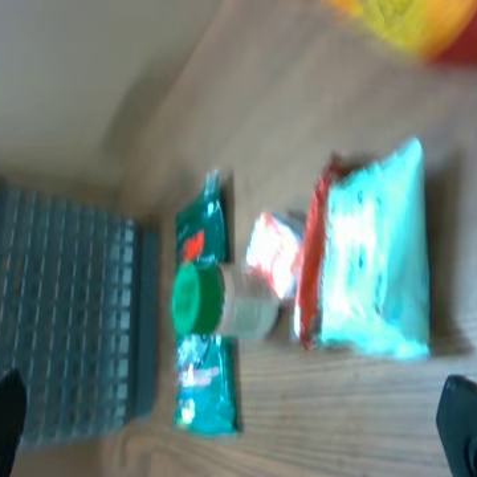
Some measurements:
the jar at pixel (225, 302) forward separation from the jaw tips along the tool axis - 0.238 m.
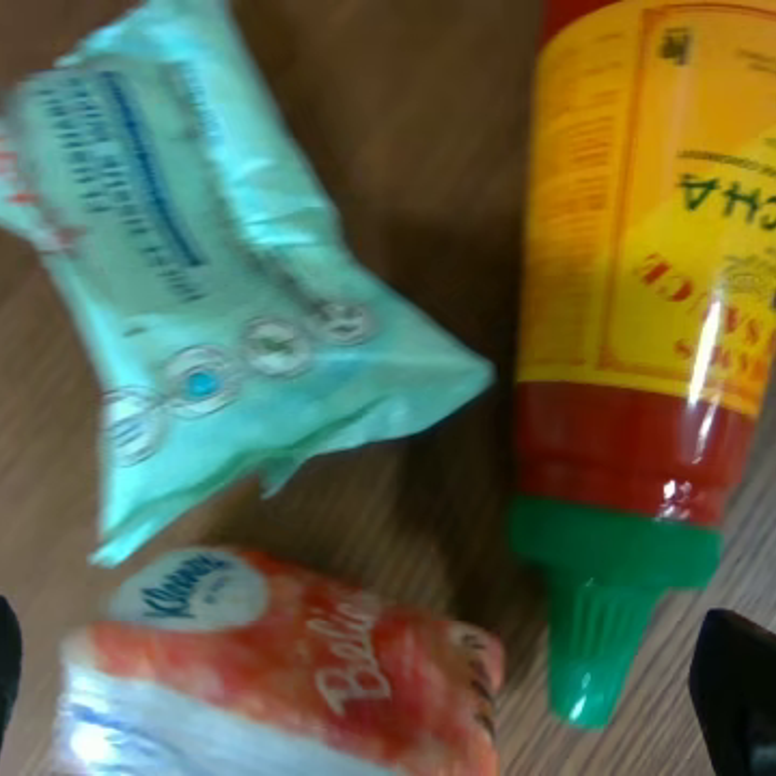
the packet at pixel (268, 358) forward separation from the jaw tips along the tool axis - 0.050 m.
